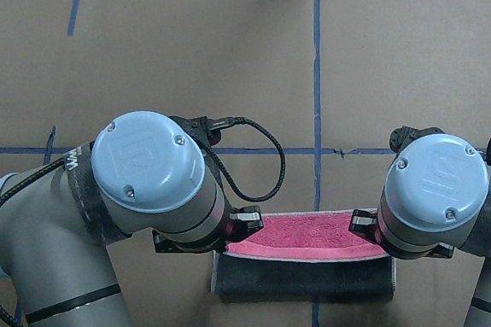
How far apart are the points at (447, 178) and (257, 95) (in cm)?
53.9
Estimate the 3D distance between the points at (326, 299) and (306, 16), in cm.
47.4
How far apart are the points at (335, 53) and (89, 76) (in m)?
0.390
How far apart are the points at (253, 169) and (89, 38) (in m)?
0.360
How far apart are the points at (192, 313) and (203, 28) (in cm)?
47.2
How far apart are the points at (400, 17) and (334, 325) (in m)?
0.521
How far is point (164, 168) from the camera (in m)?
0.442
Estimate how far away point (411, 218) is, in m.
0.482
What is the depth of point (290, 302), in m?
0.817
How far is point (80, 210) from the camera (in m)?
0.460
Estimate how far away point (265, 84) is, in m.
0.938
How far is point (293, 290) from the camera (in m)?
0.809
